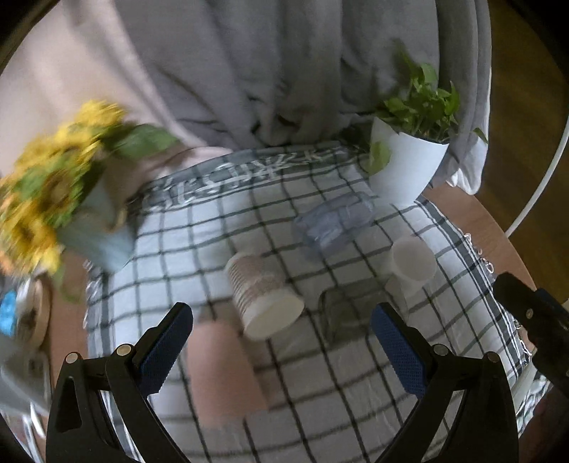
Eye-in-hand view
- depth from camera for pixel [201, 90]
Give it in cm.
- Close to 27.7 cm.
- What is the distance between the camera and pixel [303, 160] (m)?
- Its depth is about 0.444 m.
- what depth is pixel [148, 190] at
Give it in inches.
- Roughly 14.9 in from the viewpoint.
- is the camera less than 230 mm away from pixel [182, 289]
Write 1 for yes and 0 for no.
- 0
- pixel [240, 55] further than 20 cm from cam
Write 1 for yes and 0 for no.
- 1
